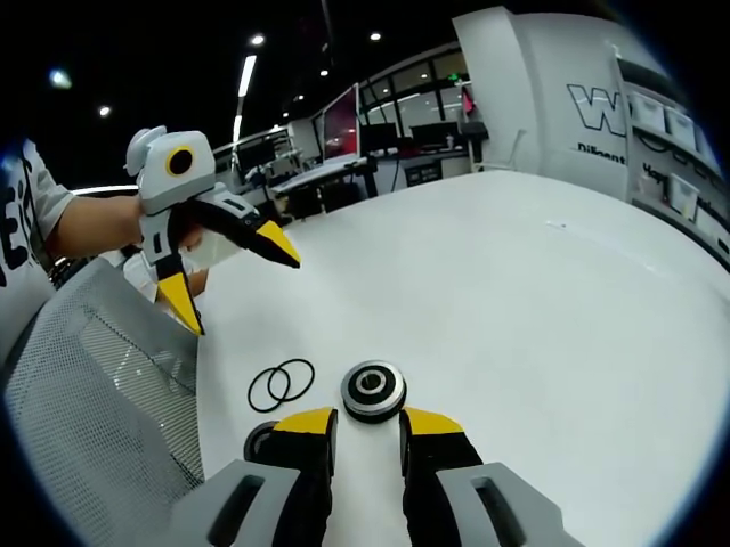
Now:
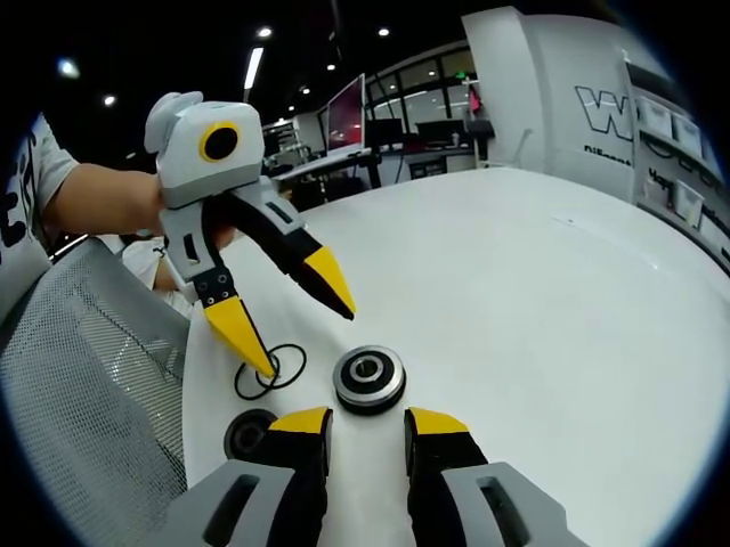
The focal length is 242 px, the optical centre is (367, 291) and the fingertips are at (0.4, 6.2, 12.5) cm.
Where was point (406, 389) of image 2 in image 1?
[407, 399]
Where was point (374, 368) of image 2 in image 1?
[378, 381]
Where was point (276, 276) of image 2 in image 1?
[279, 289]
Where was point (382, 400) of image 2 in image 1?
[385, 409]
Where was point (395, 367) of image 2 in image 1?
[396, 380]
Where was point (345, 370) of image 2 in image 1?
[351, 384]
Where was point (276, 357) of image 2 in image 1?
[286, 371]
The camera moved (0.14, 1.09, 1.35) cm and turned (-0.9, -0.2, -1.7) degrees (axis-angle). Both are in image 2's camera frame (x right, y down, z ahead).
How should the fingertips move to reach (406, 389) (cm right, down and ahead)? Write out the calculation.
In image 1: (407, 399)
Lens distortion: small
With the camera's turn undone = (407, 399) rotated by (0.9, 0.2, 1.7) degrees = (404, 396)
Parallax in y = 396 - 389 = 7 px, too small to triangulate
Depth by eye ≈ 13.9 cm
Right of the camera ≈ 2.4 cm
Down from the camera ≈ 6.0 cm
From the fingertips = (right, down, depth) - fingertips = (2.4, 6.0, 13.9) - (0.4, 6.2, 12.5) = (2.0, -0.2, 1.4) cm
Would the fingertips close on that exact spot? maybe
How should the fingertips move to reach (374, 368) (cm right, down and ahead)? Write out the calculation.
In image 1: (378, 381)
Lens distortion: small
With the camera's turn undone = (378, 381) rotated by (0.9, 0.2, 1.7) degrees = (376, 377)
Parallax in y = 377 - 368 = 9 px, too small to triangulate
Depth by eye ≈ 13.3 cm
Right of the camera ≈ 0.4 cm
Down from the camera ≈ 4.4 cm
From the fingertips = (right, down, depth) - fingertips = (0.4, 4.4, 13.3) - (0.4, 6.2, 12.5) = (0.0, -1.8, 0.8) cm
Would the fingertips close on that exact spot? maybe
